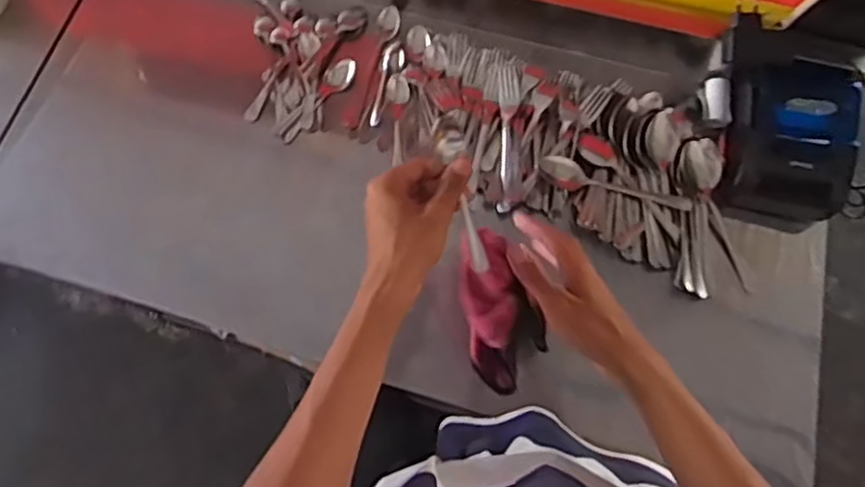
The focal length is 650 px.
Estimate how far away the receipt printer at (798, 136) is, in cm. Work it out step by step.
Opposite edges: (798, 34), (785, 230)
True size across the view ~ 22.4 cm
Size in the image = sqrt((798 - 785)**2 + (230 - 34)**2) = 196 px
Distance = focal length * true size / size in the image = 650 * 22.4 / 196 = 74.3 cm
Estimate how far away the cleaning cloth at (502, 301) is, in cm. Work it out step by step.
Opposite edges: (483, 227), (514, 392)
True size across the view ~ 17.5 cm
Size in the image = sqrt((514 - 483)**2 + (392 - 227)**2) = 168 px
Distance = focal length * true size / size in the image = 650 * 17.5 / 168 = 67.7 cm
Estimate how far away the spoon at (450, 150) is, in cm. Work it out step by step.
Opposite edges: (442, 118), (484, 273)
True size across the view ~ 13.6 cm
Size in the image = sqrt((484 - 442)**2 + (273 - 118)**2) = 161 px
Distance = focal length * true size / size in the image = 650 * 13.6 / 161 = 54.9 cm
